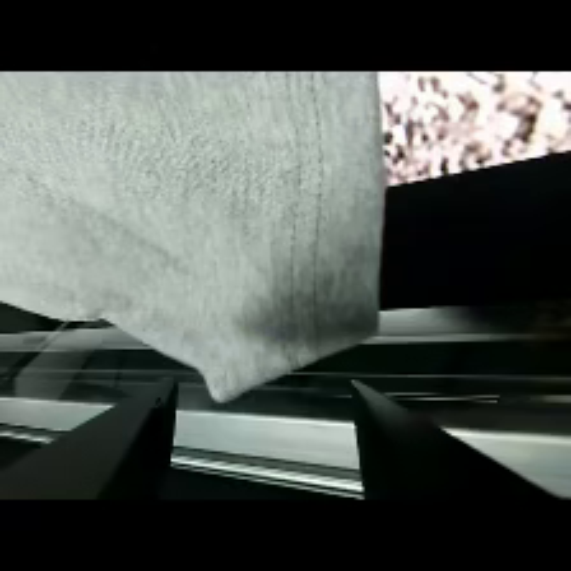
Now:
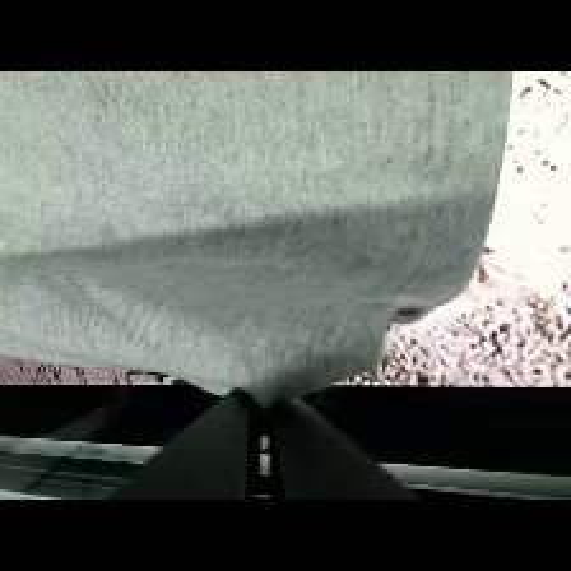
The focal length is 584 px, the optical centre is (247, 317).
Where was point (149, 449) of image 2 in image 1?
[92, 334]
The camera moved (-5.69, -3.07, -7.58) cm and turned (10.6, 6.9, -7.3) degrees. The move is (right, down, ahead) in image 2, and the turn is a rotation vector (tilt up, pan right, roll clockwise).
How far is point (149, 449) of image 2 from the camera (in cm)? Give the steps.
Same point in image 1: (92, 334)
Lens distortion: small
With the camera's turn undone = (92, 334) rotated by (-10.6, -6.9, 7.3) degrees = (2, 421)
Disparity in x = 2 − 149 = -147 px
Pixels from centre = 2 − 247 = -245 px
Depth = (focal length × move right − pixels from centre × move ahead) ÷ disparity = (584 × (-5.69) − (-245) × (-7.58)) ÷ (-147) = (-3322.96 − 1857.1) ÷ (-147) = -5180.06 ÷ (-147) = 35.2 cm
